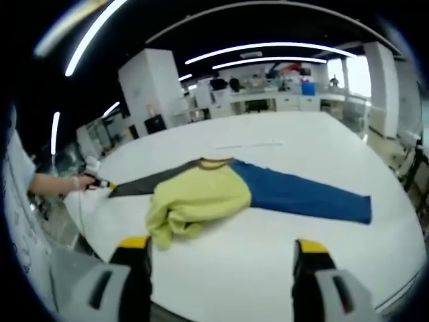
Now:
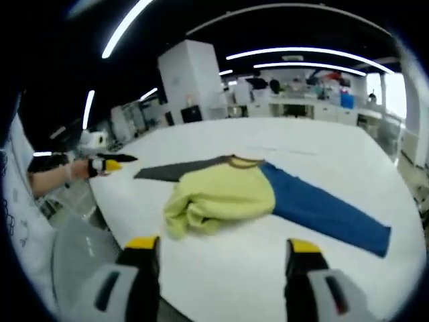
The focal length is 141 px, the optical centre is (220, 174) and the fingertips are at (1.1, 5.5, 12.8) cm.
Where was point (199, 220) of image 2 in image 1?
[182, 226]
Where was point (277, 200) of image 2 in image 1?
[252, 193]
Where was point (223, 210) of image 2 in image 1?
[203, 212]
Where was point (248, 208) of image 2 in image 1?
[226, 206]
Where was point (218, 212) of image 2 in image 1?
[199, 215]
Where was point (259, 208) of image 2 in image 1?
[236, 204]
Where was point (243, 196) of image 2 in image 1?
[219, 195]
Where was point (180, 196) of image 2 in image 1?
[158, 206]
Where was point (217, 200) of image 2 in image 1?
[195, 204]
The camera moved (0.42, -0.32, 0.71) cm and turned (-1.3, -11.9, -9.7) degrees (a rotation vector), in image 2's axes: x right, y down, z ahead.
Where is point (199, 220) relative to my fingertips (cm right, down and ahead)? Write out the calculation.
In image 1: (182, 226)
Lens distortion: small
With the camera's turn undone = (182, 226) rotated by (1.3, 11.9, 9.7) degrees = (205, 216)
Disparity in x = 205 - 199 = 6 px, too small to triangulate
Depth by eye ≈ 27.3 cm
Right of the camera ≈ -4.3 cm
Down from the camera ≈ 9.4 cm
Offset = (right, down, depth) - fingertips = (-4.3, 9.4, 27.3) - (1.1, 5.5, 12.8) = (-5.4, 3.9, 14.5) cm
Between the fingers? no
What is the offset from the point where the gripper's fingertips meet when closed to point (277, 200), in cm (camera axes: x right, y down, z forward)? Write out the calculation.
In image 1: (252, 193)
Lens distortion: small
With the camera's turn undone = (252, 193) rotated by (1.3, 11.9, 9.7) degrees = (281, 199)
Disparity in x = 281 - 277 = 4 px, too small to triangulate
Depth by eye ≈ 30.0 cm
Right of the camera ≈ 12.9 cm
Down from the camera ≈ 5.9 cm
Offset = (right, down, depth) - fingertips = (12.9, 5.9, 30.0) - (1.1, 5.5, 12.8) = (11.8, 0.4, 17.2) cm
Between the fingers? no
